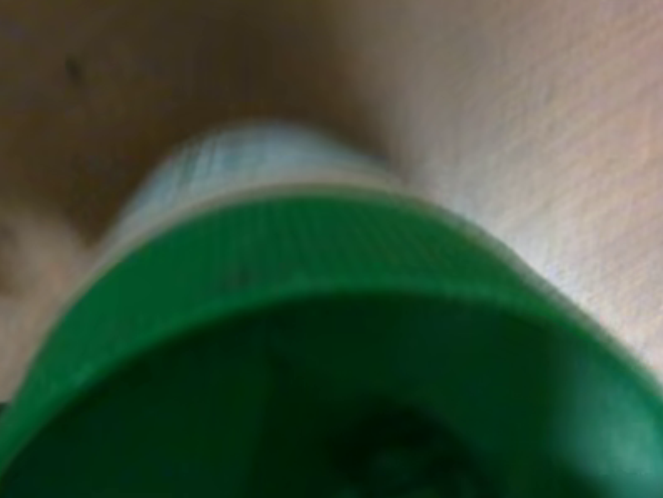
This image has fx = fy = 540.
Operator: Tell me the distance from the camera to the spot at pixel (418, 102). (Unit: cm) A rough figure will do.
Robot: 12
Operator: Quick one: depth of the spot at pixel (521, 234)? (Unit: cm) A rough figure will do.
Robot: 13
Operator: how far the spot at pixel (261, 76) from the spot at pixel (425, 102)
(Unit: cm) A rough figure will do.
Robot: 4
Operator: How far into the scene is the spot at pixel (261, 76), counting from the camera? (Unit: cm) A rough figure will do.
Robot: 11
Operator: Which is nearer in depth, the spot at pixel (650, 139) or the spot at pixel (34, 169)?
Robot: spot at pixel (34, 169)
